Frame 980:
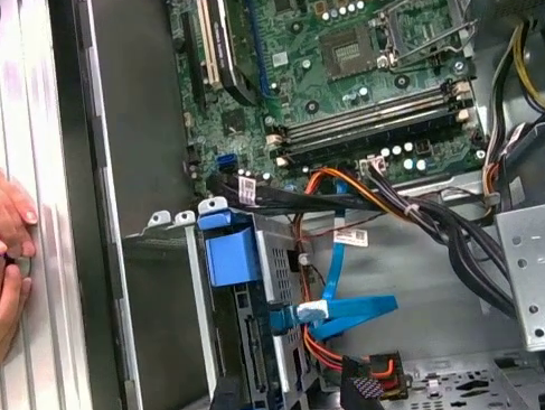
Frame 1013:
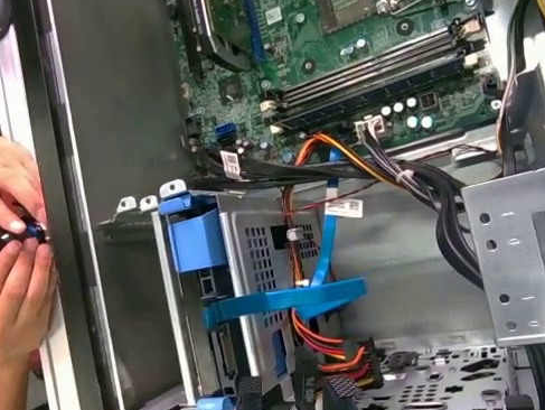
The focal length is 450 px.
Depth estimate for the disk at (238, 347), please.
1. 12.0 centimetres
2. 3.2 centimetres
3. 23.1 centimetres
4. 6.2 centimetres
3. 23.1 centimetres
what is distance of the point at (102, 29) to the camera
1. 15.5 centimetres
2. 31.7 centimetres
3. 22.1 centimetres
2. 31.7 centimetres
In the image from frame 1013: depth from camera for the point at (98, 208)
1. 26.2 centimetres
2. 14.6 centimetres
1. 26.2 centimetres
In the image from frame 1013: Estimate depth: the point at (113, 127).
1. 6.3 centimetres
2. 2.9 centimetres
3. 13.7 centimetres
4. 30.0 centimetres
4. 30.0 centimetres
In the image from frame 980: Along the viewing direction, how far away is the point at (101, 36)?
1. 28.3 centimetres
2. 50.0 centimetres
1. 28.3 centimetres
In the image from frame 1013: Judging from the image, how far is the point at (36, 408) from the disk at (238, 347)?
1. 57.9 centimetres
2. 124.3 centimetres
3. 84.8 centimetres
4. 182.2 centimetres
3. 84.8 centimetres
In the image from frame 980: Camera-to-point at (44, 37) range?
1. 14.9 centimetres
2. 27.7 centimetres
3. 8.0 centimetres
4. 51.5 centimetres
4. 51.5 centimetres
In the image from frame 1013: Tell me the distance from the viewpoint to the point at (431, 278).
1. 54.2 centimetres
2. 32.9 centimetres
2. 32.9 centimetres
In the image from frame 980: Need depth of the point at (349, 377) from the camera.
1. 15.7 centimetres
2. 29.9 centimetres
1. 15.7 centimetres
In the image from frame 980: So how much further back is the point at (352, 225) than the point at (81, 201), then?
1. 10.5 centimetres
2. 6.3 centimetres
2. 6.3 centimetres
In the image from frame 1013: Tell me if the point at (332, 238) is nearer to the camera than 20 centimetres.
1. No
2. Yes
1. No
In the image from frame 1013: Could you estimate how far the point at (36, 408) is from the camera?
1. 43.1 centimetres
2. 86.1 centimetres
2. 86.1 centimetres
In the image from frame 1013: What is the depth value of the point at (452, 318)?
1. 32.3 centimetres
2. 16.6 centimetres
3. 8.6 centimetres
1. 32.3 centimetres
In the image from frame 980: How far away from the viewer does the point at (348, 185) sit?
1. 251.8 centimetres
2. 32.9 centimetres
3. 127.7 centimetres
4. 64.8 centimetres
2. 32.9 centimetres
